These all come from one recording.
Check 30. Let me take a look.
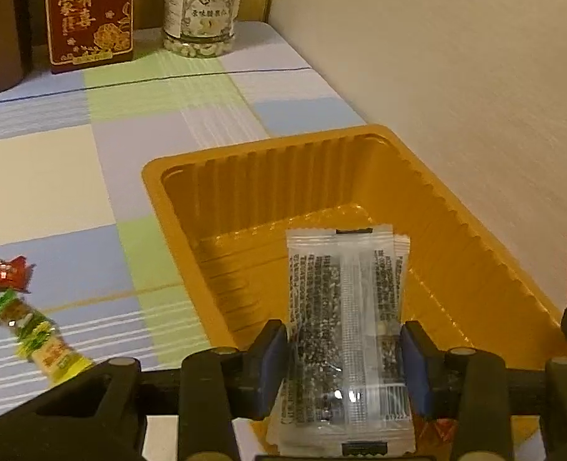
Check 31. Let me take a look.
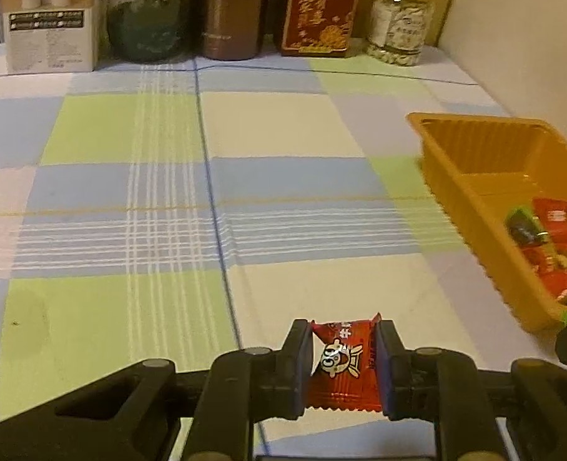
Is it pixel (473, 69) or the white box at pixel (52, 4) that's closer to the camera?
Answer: the white box at pixel (52, 4)
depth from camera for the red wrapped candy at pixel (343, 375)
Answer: 14 centimetres
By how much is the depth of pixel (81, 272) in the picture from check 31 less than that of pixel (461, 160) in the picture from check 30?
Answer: 6 centimetres
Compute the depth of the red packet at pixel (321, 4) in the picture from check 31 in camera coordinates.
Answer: 62 centimetres
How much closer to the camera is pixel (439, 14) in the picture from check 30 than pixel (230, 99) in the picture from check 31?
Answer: 18 centimetres
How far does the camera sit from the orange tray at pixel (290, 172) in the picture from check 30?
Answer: 36 centimetres
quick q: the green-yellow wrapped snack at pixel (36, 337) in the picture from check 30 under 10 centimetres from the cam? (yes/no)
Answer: no
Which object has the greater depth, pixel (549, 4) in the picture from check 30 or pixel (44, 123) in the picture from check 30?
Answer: pixel (44, 123) in the picture from check 30
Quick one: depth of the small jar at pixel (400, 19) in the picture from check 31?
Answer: 66 centimetres
